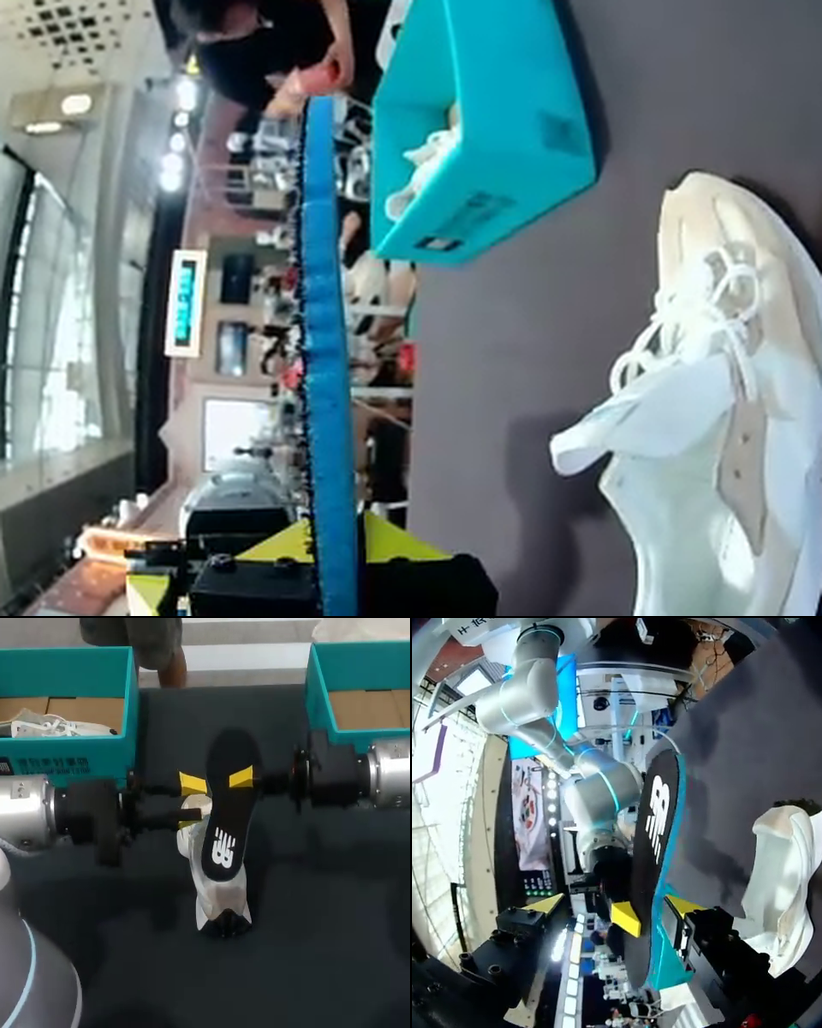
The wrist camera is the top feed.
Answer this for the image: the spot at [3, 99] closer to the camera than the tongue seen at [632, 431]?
No.
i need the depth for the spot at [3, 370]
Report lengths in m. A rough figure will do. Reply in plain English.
The picture puts the spot at [3, 370] at a depth of 4.1 metres.
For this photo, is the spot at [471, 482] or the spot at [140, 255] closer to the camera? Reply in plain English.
Of the spot at [471, 482] and the spot at [140, 255], the shallower in depth is the spot at [471, 482].
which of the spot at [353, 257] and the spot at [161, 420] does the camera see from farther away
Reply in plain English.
Seen from the camera, of the spot at [353, 257] and the spot at [161, 420] the further one is the spot at [161, 420].
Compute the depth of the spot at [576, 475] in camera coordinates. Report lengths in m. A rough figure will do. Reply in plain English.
From the lens, the spot at [576, 475] is about 0.4 metres away.
